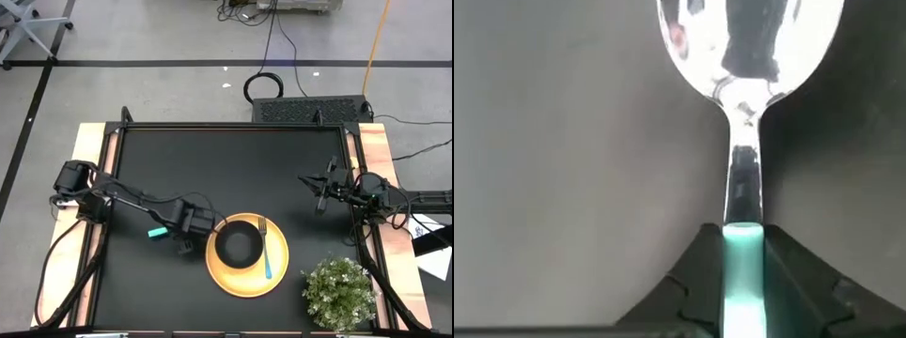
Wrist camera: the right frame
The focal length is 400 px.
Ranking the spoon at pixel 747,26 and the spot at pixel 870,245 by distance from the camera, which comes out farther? spot at pixel 870,245
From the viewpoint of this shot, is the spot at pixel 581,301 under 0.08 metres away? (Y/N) N
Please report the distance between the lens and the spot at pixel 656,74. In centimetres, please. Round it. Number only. 13
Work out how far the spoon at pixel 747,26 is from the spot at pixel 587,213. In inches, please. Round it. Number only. 4
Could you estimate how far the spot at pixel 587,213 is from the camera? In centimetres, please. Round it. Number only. 15
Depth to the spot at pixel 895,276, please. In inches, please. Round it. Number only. 5
